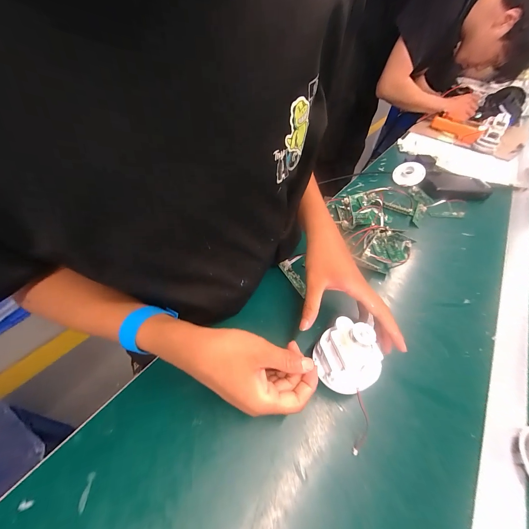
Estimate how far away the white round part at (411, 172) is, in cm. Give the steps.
Opposite edges: (391, 174), (425, 174)
True size ≈ 8.4 cm
Apparent size = 425 − 391 = 34 px
Focal length ≈ 240 px
Distance = focal length × true size ÷ apparent size = 240 × 8.4 ÷ 34 = 59.3 cm
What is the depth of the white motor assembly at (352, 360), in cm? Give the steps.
Opposite edges: (346, 316), (346, 395)
True size ≈ 8.6 cm
Apparent size = 395 − 316 = 79 px
Distance = focal length × true size ÷ apparent size = 240 × 8.6 ÷ 79 = 26.1 cm
